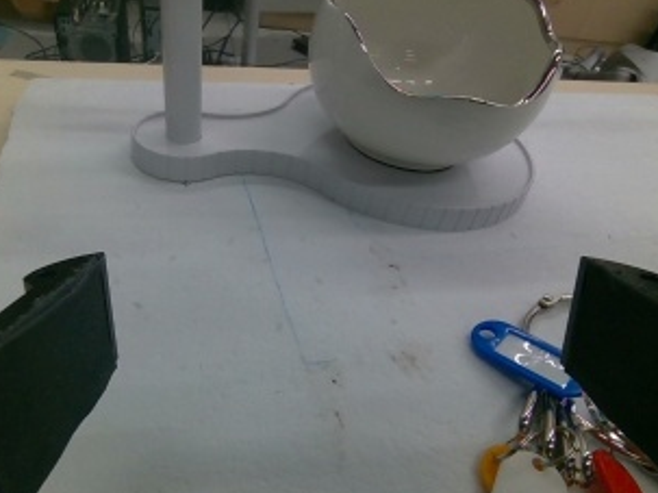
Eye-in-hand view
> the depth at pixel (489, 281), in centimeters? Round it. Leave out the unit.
24
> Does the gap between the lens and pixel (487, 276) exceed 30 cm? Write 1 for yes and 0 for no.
0
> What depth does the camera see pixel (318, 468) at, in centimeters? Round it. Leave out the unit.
15
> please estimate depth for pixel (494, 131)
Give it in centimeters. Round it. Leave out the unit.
24
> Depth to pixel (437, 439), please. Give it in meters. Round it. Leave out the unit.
0.17
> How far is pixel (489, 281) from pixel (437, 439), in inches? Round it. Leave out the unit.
4
